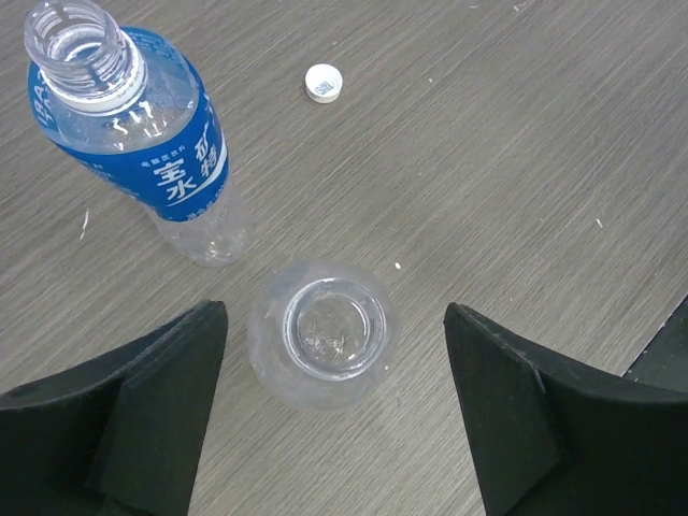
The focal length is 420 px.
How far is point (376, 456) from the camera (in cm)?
30.4
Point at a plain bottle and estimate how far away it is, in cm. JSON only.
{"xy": [324, 337], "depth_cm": 31.8}
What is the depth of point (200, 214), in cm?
21.6
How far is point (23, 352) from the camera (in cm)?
29.0
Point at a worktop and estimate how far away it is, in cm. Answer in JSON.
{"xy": [538, 161], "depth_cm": 37.2}
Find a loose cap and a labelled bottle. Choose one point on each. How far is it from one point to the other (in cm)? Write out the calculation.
Loose cap: pixel (324, 82), depth ~ 35.5 cm
Labelled bottle: pixel (152, 141), depth ~ 15.5 cm
Gap in the image plane ~ 11.9 cm
Depth gap = 35.5 - 15.5 = 20.0 cm
Distance = sqrt(gap in the image plane**2 + depth gap**2) = sqrt(11.9**2 + 20.0**2) = 23.3 cm
